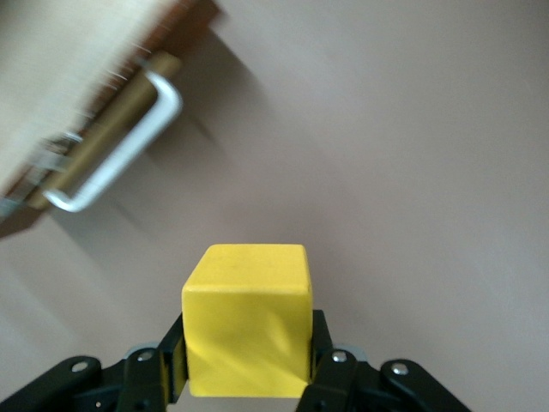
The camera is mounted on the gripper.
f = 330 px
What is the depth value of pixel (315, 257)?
~45.5 cm.

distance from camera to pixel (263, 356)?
~14.7 cm.

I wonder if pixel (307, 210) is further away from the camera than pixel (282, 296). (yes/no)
Yes.

